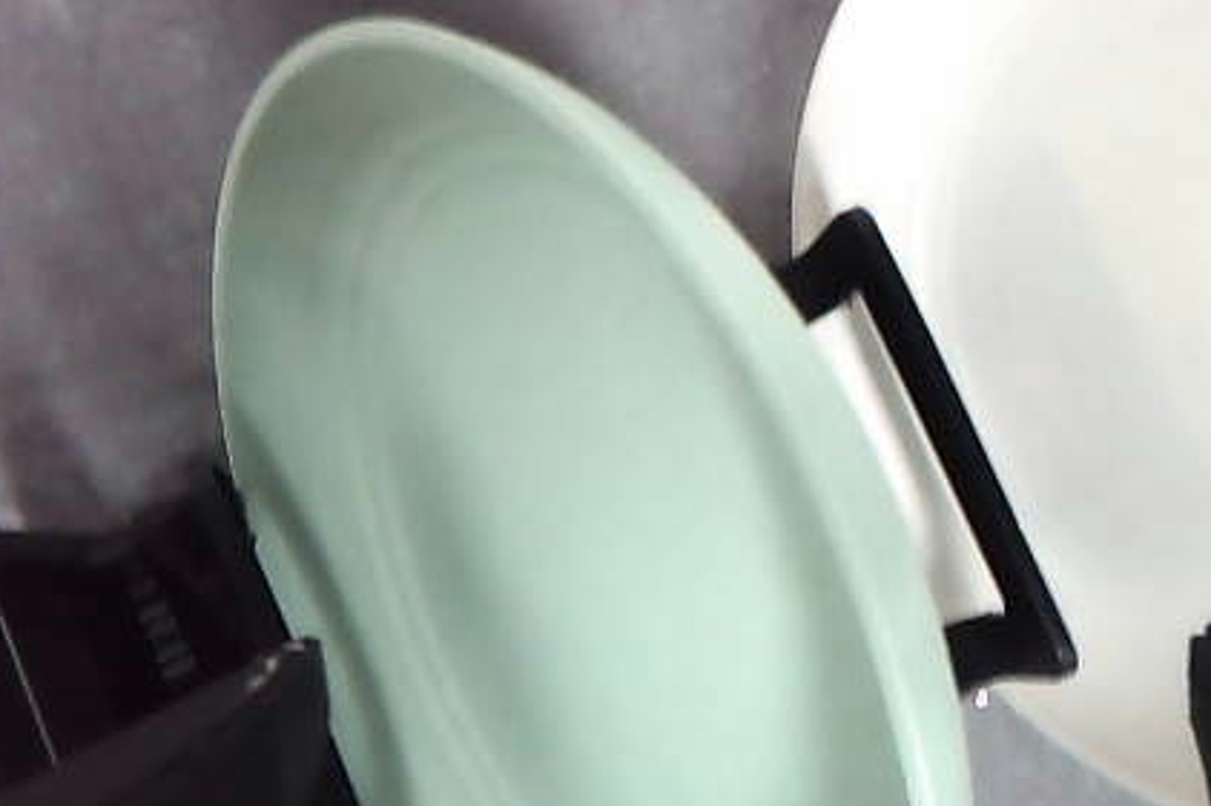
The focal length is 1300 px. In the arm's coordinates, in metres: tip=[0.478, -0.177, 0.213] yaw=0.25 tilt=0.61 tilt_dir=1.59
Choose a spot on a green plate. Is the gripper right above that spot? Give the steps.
Green plate: at (572, 615)
Where the gripper would land: (680, 693)
Error right in the picture ≈ -0.019 m
Error up in the picture ≈ 0.015 m
Picture right, in the arm's axes = (cos(yaw), sin(yaw)) = (cos(0.25), sin(0.25)) = (0.969, 0.247)
Picture up, in the arm's axes = (-sin(yaw), cos(yaw)) = (-0.247, 0.969)
Move = error right × picture right + error up × picture up = -0.019 × (0.969, 0.247) + 0.015 × (-0.247, 0.969) = (-0.022, 0.010) m
Goal = tip + move = (0.478, -0.177) + (-0.022, 0.010) = (0.456, -0.167) m
Distance to move = √((-0.022)² + 0.010²) = 0.024 m
Lined up (within 0.02 m)? 0.024 ≥ 0.02, so no
